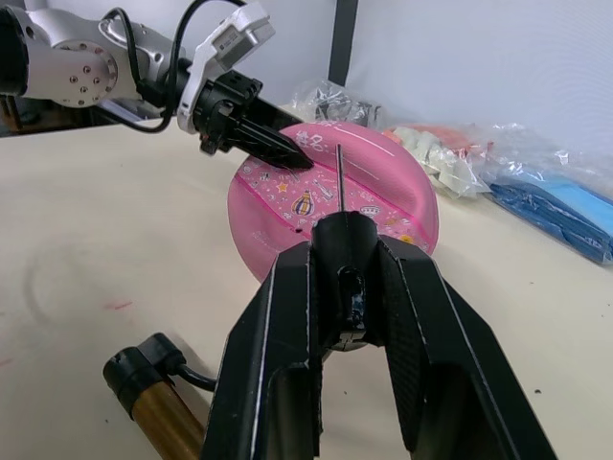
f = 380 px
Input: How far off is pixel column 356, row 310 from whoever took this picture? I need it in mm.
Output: 76mm.
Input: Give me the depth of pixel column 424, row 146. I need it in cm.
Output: 56.8cm.
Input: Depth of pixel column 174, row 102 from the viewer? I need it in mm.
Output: 303mm.
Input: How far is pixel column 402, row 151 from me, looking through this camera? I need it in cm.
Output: 27.8cm.
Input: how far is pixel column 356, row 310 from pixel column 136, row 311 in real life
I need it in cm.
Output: 28.3cm.
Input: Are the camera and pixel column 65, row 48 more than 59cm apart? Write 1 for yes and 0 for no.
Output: 0
